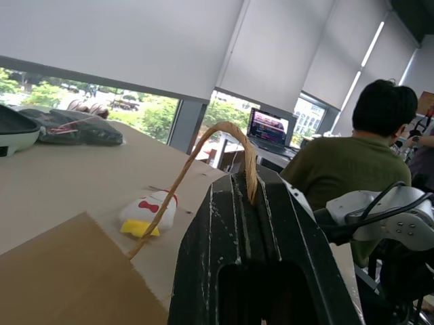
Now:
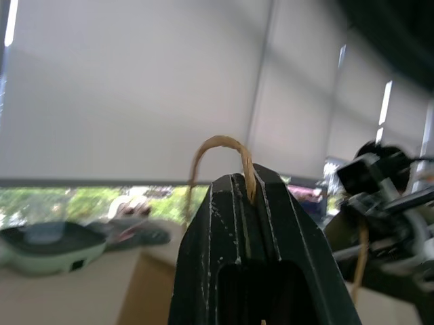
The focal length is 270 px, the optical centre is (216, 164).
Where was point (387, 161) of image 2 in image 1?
moved
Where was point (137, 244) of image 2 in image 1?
[81, 141]
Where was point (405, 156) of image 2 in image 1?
moved
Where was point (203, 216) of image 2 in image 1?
on the gripper
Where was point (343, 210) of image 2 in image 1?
moved
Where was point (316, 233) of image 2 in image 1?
on the gripper
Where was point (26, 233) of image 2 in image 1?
out of view
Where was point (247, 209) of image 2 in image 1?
on the gripper
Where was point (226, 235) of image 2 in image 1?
on the gripper
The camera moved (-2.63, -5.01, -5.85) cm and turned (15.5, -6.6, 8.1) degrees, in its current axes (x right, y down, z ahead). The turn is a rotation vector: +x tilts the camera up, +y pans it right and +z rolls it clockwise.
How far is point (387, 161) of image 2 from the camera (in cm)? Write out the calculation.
Same point in image 1: it moved, so can't triangulate
Depth by eye: about 28.1 cm
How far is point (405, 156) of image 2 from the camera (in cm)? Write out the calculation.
Same point in image 1: it moved, so can't triangulate
Depth by eye: about 28.4 cm
